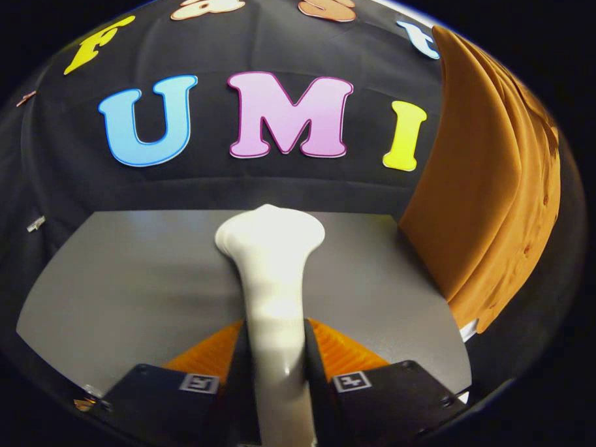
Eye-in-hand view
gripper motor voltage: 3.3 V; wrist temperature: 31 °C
Which of these two is further from the camera: the grey table seen at <134, 278>, the point at <275, 132>?
point at <275, 132>
From the camera, how far is the point at <236, 295>, in cm? Leave out the unit.
18.3
Is the point at <170, 157> further away from the camera than the point at <427, 324>?
Yes.
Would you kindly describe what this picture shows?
A wide-angle view shows a pale, bone-like object held upright in front of a grey surface, with colourful letters on a black cloth behind and an orange-brown fabric-like object on the right.
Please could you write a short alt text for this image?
A gripper with a pale, knob-ended object before a grey table and a dark backdrop of colourful letters.
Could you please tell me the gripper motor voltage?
3.3 V
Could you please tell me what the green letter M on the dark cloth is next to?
The M is pink or purple, not green; it's between the U and the I.
Is the point at <134, 361> further away from the camera than the point at <420, 204>?
No.
